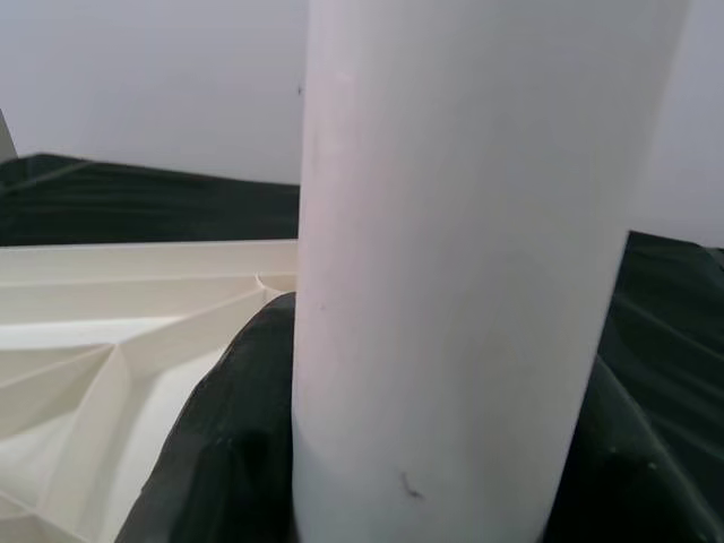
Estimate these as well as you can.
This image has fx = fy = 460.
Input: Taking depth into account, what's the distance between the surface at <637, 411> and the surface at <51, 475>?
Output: Approx. 10 inches.
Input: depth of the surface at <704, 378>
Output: Approx. 13 inches.
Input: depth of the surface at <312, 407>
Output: Approx. 2 inches.
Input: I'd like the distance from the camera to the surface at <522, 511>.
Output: Approx. 2 inches.
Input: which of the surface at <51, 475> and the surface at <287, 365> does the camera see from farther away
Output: The surface at <51, 475>.
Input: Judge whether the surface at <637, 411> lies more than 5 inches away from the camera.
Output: No.
